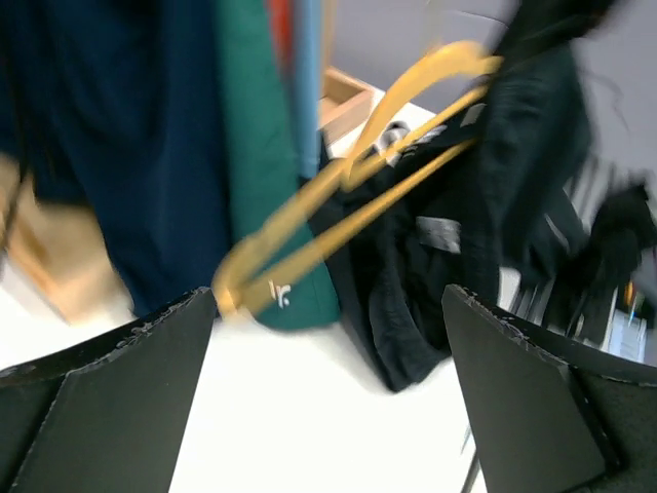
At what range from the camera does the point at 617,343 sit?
493mm

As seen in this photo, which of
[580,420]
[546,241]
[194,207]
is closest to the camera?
[580,420]

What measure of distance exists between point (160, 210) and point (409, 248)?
0.859 feet

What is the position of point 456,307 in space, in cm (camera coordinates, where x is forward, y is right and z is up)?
(13.7, 4.2, -2.0)

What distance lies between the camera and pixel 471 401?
0.398 feet

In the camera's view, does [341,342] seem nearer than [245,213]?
No

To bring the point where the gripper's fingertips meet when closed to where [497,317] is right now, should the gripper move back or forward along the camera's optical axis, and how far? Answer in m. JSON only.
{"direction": "back", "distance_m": 0.042}

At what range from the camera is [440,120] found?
0.34 m

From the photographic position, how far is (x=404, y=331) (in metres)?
0.39

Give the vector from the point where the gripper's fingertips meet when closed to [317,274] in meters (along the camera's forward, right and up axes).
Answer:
(0.264, -0.013, -0.008)

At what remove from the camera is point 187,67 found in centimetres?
26.3

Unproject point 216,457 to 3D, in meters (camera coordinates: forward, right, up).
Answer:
(0.363, -0.106, -0.189)

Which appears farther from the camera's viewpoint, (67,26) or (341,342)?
(341,342)

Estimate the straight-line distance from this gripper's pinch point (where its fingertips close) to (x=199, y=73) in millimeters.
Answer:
202

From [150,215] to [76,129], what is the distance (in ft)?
0.42

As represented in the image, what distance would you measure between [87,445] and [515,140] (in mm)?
398

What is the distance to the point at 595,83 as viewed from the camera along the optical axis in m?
0.66

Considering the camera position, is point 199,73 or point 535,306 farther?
point 535,306

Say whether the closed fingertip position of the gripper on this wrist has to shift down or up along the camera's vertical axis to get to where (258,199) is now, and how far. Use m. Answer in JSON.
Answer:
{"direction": "up", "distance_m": 0.060}

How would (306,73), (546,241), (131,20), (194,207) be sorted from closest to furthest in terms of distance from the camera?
(131,20)
(194,207)
(306,73)
(546,241)

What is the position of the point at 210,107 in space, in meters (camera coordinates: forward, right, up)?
(0.286, -0.087, 0.102)

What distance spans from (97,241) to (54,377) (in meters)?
0.48

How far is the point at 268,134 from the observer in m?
0.31

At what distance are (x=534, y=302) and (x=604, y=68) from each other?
1.361 feet

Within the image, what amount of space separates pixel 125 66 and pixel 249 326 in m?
0.28

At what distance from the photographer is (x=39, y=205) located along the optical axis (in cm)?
50.7

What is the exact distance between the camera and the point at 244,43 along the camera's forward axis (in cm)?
27.5
